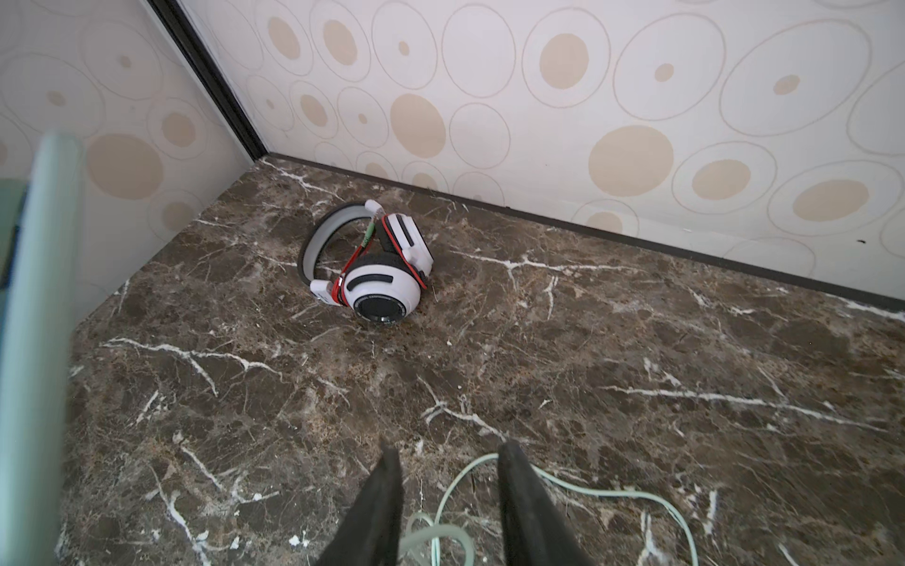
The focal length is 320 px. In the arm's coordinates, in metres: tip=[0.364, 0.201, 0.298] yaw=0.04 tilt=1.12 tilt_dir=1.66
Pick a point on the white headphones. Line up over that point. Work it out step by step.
White headphones: pixel (387, 284)
Where the gripper would land: (477, 512)
Gap right in the picture ~ -0.094 m
Gap up in the picture ~ 0.209 m
Picture right, in the arm's axes = (cos(yaw), sin(yaw)) = (cos(0.04), sin(0.04)) = (0.999, 0.040)
Picture up, in the arm's axes = (-sin(yaw), cos(yaw)) = (-0.040, 0.999)
Move = gap right * picture right + gap up * picture up = -0.094 * (0.999, 0.040) + 0.209 * (-0.040, 0.999) = (-0.102, 0.205) m
Target = tip + move = (0.364, 0.201) + (-0.102, 0.205) = (0.262, 0.406) m
Length of the move = sqrt((-0.102)**2 + 0.205**2) = 0.229 m
Lined up before the move (within 0.02 m)? 0.229 >= 0.02, so no
